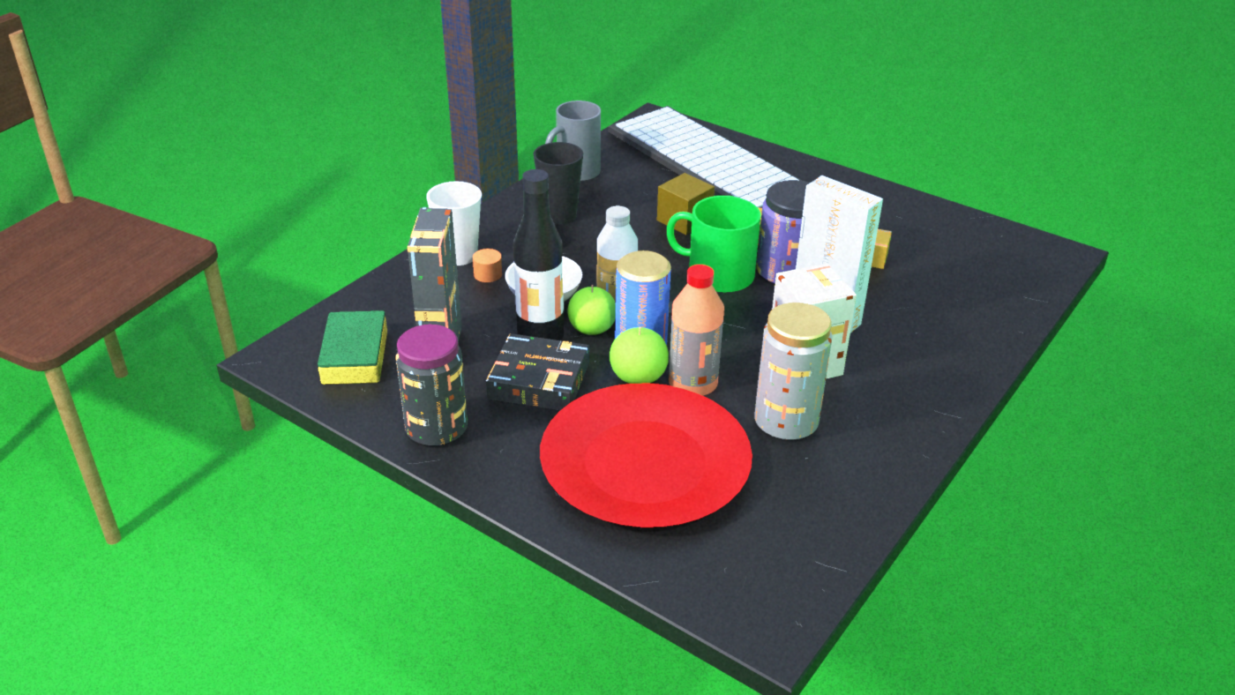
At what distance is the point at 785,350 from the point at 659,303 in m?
0.209

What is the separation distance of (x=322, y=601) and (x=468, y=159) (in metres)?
1.431

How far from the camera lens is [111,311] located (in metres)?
2.077

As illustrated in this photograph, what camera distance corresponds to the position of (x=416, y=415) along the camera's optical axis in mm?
1290

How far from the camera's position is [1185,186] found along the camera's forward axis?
343.8cm

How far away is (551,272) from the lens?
1.407m

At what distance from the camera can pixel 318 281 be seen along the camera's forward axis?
297.7 centimetres

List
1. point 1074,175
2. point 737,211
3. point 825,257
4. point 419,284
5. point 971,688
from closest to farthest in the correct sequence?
point 419,284, point 825,257, point 737,211, point 971,688, point 1074,175

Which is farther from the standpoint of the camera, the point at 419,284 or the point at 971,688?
the point at 971,688

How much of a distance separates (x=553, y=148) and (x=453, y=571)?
2.974 feet

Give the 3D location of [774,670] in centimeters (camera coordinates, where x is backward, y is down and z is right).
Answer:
(-108.0, 30.2, 14.6)

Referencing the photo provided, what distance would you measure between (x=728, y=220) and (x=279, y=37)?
3122 mm

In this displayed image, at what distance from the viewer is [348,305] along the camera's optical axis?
5.046 ft

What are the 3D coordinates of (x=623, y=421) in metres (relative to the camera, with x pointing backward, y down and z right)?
(-1.352, 0.086, 0.007)

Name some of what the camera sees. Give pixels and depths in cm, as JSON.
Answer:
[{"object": "sponge", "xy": [353, 347], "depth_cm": 141.2}, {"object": "plate", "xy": [646, 455], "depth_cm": 130.7}]

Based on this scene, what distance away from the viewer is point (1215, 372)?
2726 millimetres

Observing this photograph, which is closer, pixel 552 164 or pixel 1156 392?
pixel 552 164

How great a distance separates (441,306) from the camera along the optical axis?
1.376 m
